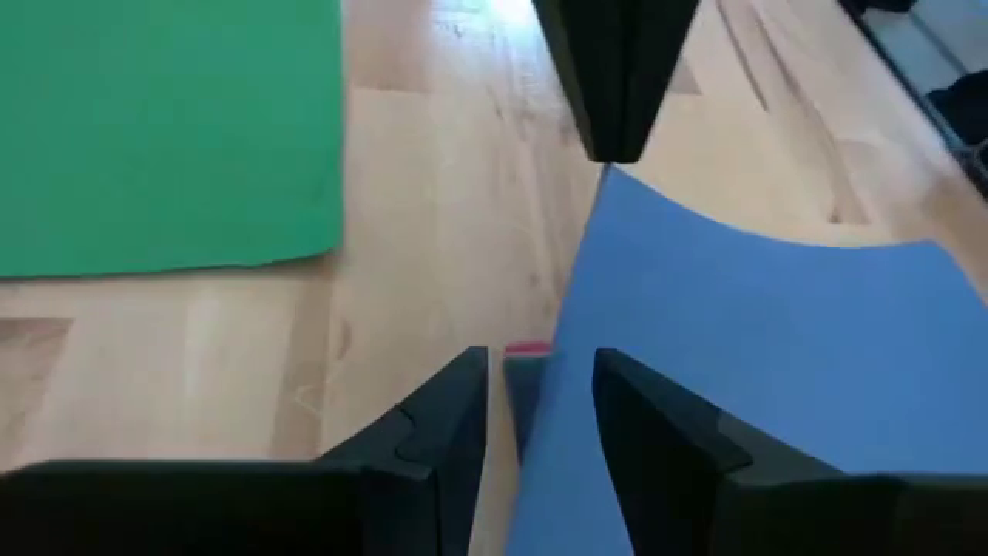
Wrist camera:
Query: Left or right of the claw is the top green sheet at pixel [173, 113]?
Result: Left.
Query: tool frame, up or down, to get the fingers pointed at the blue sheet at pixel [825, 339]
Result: Down.
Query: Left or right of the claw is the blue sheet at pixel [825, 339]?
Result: Right.
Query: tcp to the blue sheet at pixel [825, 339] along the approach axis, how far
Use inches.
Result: Roughly 4.5 inches.
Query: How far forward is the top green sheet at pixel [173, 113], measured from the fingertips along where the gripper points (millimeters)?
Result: Roughly 149 millimeters.
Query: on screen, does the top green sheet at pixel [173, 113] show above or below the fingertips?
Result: Above.
